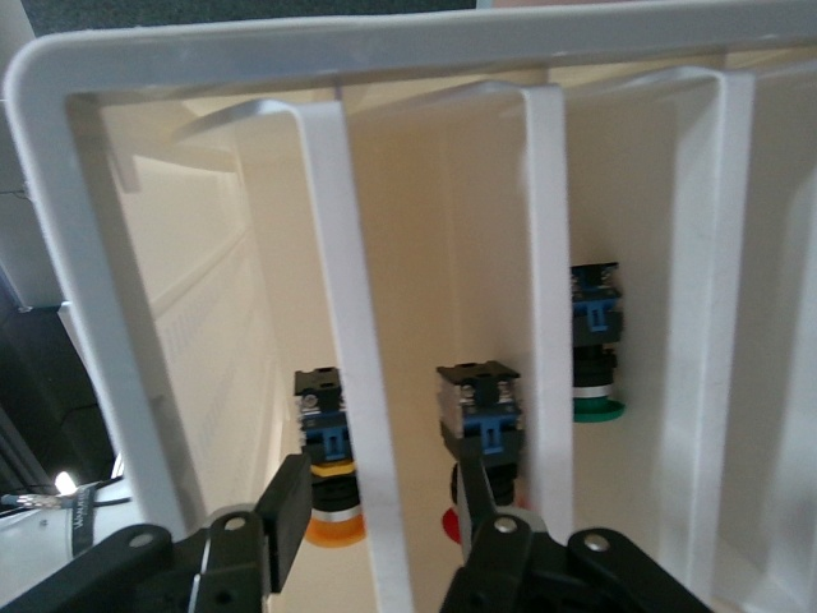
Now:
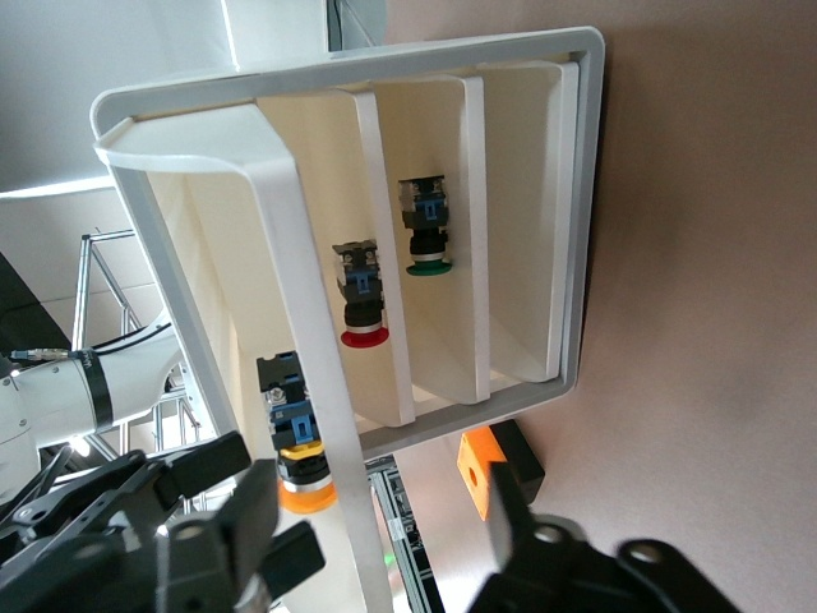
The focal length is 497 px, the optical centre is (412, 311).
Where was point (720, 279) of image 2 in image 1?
out of view
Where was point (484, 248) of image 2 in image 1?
[722, 383]
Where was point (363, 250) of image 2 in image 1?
[493, 379]
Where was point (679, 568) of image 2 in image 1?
on the gripper
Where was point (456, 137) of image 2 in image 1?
[666, 192]
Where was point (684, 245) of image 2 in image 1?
out of view
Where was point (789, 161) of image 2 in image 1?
out of view
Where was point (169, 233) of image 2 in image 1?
[156, 337]
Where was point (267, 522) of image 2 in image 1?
on the gripper
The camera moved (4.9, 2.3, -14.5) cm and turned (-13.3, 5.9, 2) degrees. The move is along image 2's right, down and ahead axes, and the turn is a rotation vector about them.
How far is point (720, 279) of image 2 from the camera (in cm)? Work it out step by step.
In image 1: out of view, so can't triangulate
Depth by eye ≈ 27.0 cm
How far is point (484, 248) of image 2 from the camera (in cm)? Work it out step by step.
In image 1: (722, 383)
Lens distortion: small
With the camera's turn undone = (722, 383) rotated by (13.3, -5.9, -2) degrees = (654, 257)
Parallax in x = 654 − 484 = 170 px
Pixels from centre = 654 − 412 = 242 px
Depth = (focal length × move right − pixels from centre × move ahead) / parallax = (497 × 4.9 − 242 × (-14.5)) / 170 = (2435.3 − (-3509)) / 170 = 5944.3 / 170 = 35.0 cm
